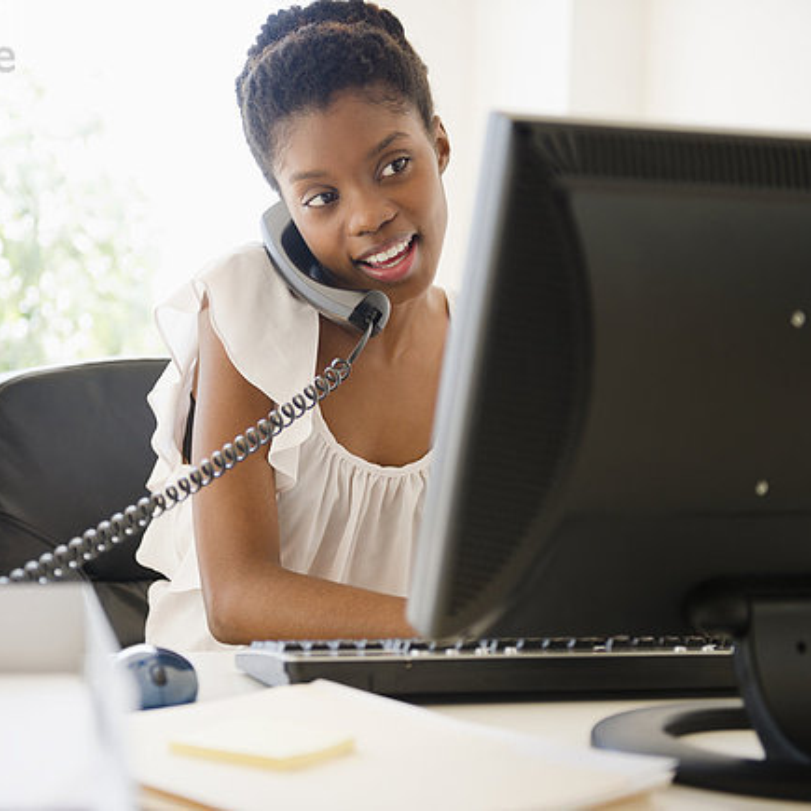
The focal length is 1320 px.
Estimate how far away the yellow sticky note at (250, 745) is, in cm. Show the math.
Edges: (174, 737), (348, 755)
Physical span: about 9.3 cm
Span in pixels = sqrt((348 - 174)^2 + (755 - 737)^2) = 175 px
Distance from the camera = focal length * physical span / span in pixels = 1320 * 9.3 / 175 = 70.1 cm
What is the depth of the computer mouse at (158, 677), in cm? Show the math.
Edges: (123, 673), (197, 673)
Physical span: about 5.0 cm
Span in pixels = 197 - 123 = 74 px
Distance from the camera = focal length * physical span / span in pixels = 1320 * 5.0 / 74 = 89.2 cm
